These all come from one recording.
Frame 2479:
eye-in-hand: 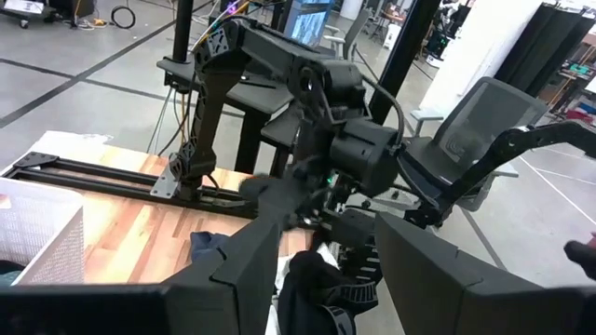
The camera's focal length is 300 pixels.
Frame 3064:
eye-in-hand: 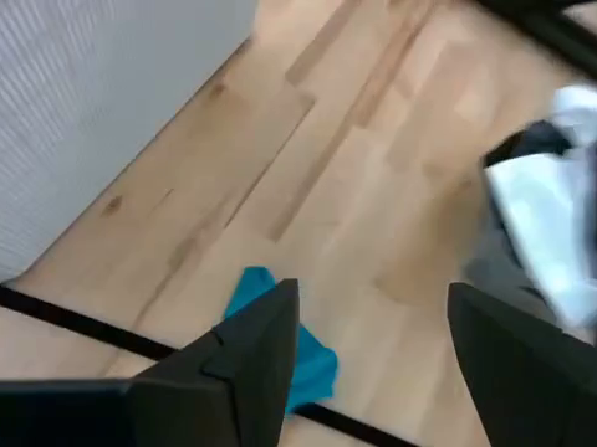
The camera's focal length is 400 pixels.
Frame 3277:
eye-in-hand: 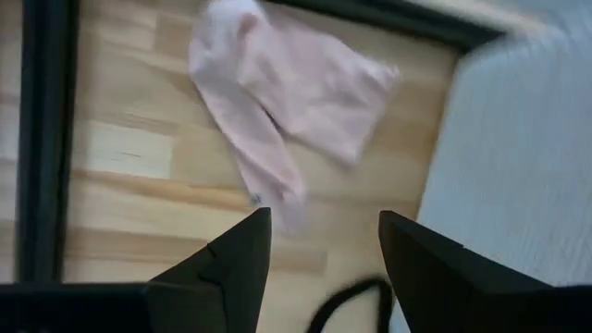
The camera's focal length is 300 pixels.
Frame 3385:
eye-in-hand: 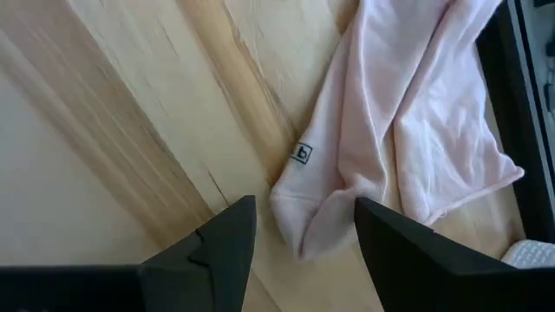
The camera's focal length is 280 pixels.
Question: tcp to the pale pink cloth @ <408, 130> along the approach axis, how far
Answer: 3.8 centimeters.

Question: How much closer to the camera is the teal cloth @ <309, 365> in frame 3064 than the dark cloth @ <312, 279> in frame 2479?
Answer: 14.8 centimeters.

